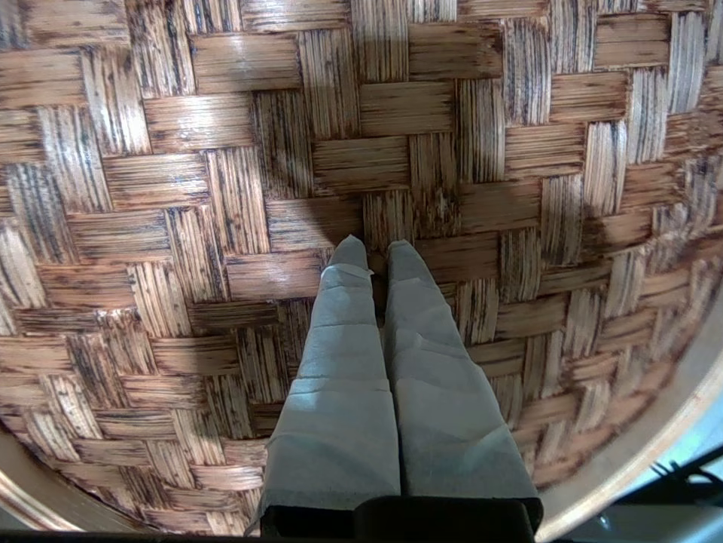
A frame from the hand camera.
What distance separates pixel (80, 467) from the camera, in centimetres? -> 17.0 cm
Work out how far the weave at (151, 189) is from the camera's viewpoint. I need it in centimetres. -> 14.5 cm
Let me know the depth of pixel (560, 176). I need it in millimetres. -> 161 mm
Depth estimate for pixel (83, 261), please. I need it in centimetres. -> 14.9 cm
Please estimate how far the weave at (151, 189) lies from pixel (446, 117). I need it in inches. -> 3.6 in
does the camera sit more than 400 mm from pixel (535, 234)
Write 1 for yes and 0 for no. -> 0
